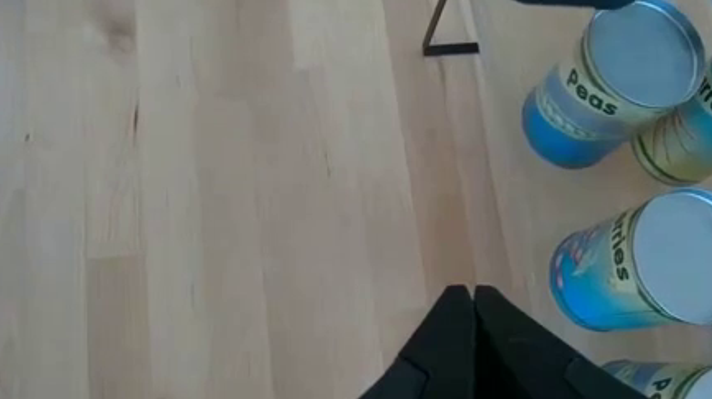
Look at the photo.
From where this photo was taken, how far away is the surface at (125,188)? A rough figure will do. 483 mm
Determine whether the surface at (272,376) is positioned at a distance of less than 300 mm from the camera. no
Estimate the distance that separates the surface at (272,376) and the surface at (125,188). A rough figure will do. 207 mm
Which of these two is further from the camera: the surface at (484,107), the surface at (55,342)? the surface at (484,107)
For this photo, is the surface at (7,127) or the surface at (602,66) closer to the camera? the surface at (602,66)
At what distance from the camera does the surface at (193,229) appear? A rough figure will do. 476 mm
